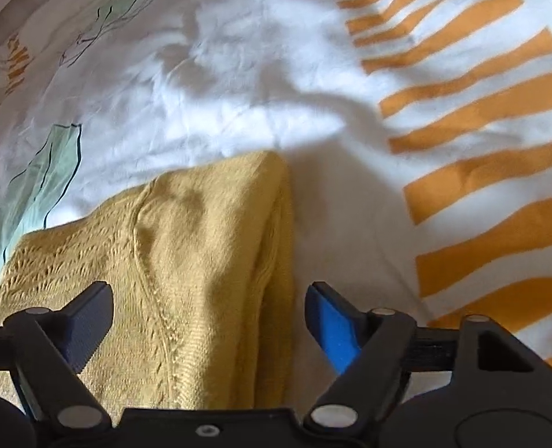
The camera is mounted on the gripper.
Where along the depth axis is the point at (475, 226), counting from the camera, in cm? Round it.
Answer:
14 centimeters
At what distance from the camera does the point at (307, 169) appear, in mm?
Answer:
198 millimeters
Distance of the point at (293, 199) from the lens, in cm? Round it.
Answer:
19 centimeters
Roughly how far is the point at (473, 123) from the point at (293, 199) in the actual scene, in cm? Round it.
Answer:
9 centimeters
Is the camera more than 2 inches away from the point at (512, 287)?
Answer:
yes
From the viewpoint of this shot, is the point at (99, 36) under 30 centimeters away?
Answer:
no
